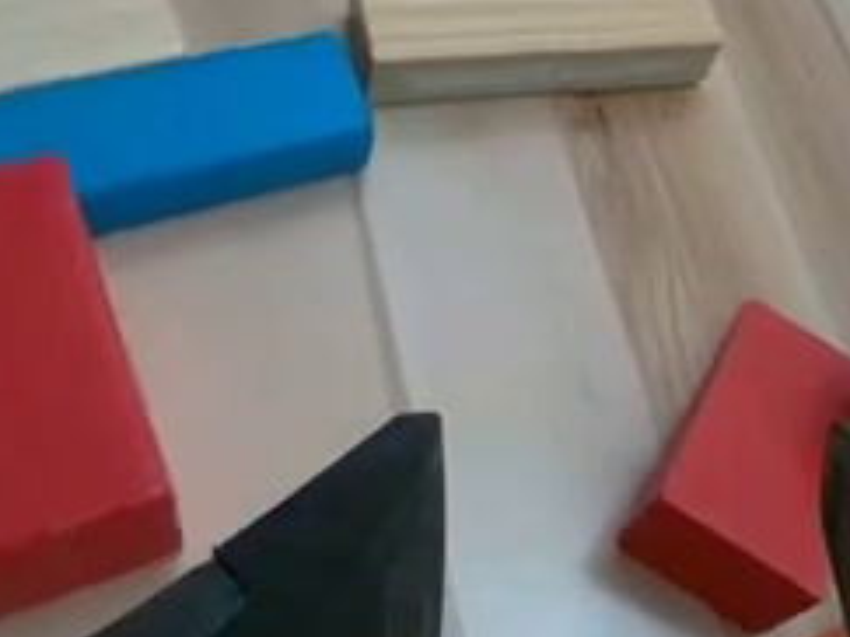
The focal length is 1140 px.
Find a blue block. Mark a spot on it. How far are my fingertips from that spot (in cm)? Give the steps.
Where the fingertips would meet: at (644, 464), depth ≈ 10.9 cm
Blue block: at (187, 134), depth ≈ 20.1 cm
Forward = object depth − fingertip depth = 20.1 − 10.9 = 9.2 cm
Right of the fingertips ≈ -7.2 cm
Down from the fingertips ≈ -4.3 cm
Distance = √(forward² + right² + down²) = √(9.2² + (-7.2)² + (-4.3)²) = 12.4 cm
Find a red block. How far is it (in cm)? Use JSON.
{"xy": [47, 495], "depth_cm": 15.3}
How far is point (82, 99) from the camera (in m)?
0.199
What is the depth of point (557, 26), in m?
0.231
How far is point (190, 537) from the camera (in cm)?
18.2
